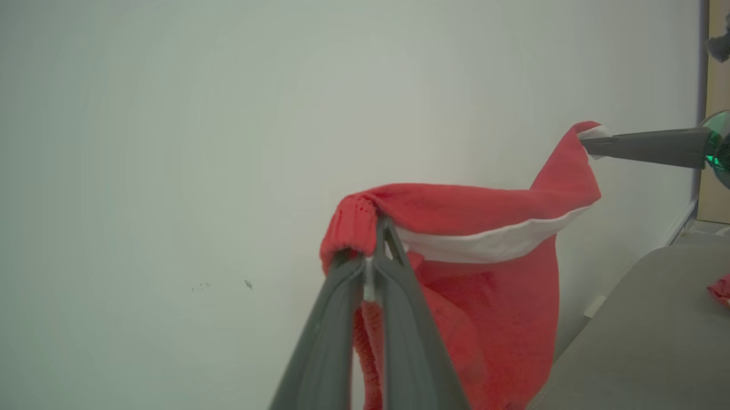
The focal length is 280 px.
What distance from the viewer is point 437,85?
1.250 ft

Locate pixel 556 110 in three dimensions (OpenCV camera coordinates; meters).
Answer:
(0.343, -0.191, 0.485)

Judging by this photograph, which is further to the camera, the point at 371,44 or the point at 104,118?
the point at 371,44

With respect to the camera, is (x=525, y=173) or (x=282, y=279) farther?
(x=525, y=173)

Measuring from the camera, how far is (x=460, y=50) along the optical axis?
15.40 inches

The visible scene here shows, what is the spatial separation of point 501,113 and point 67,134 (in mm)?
527

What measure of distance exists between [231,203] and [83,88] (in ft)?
0.583

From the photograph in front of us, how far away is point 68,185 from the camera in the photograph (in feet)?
0.786

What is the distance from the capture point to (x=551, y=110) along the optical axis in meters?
0.477

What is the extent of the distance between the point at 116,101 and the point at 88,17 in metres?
0.081

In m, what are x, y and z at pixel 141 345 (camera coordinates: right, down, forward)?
(-0.186, 0.108, 0.222)

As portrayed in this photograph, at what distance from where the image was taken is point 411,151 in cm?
35.7

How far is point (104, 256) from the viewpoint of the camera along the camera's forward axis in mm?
206

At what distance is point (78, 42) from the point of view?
0.239m

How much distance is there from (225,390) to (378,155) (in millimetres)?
297

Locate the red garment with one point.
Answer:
(491,296)

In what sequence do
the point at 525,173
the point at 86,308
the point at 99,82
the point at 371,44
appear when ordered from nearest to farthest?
the point at 86,308 < the point at 99,82 < the point at 371,44 < the point at 525,173

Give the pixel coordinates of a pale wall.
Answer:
[171,142]

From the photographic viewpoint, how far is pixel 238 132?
0.913ft
